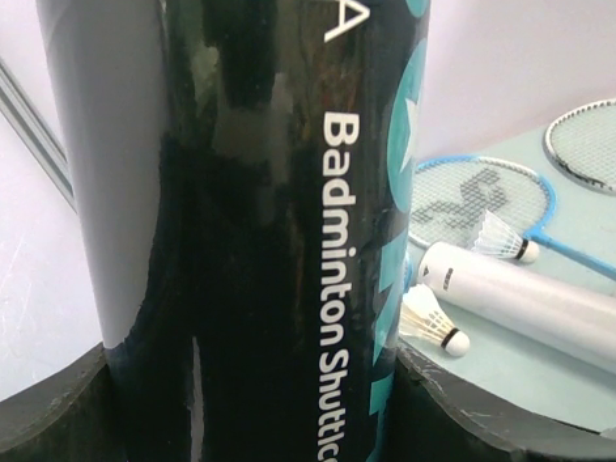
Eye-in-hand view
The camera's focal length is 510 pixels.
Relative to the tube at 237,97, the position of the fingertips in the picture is lower.
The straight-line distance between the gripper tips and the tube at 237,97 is 3.5 inches.
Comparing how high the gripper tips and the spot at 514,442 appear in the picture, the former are higher.
